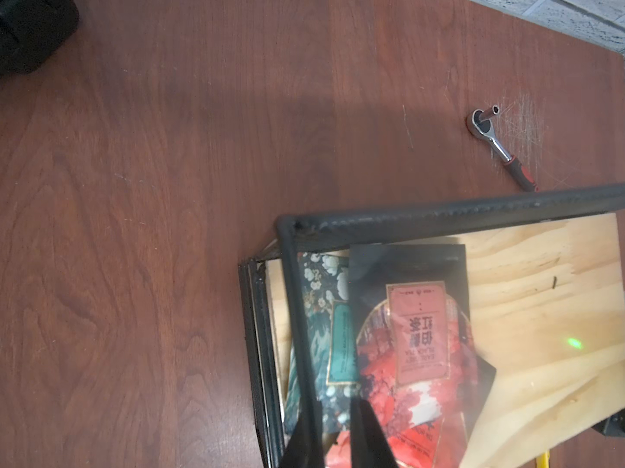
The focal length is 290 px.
> Estimate how far the point at (x=84, y=190) lies from the point at (x=507, y=82) in the physical scene. A rough figure will do.
540 mm
> Camera-to-point at (x=73, y=447) range? A rough figure will do.
263 mm
> Of the point at (x=509, y=146) and the point at (x=84, y=190), which lies nearer to the camera?
the point at (x=84, y=190)
> Who is nearer to the camera, the point at (x=380, y=275) or the point at (x=507, y=82)?
the point at (x=380, y=275)
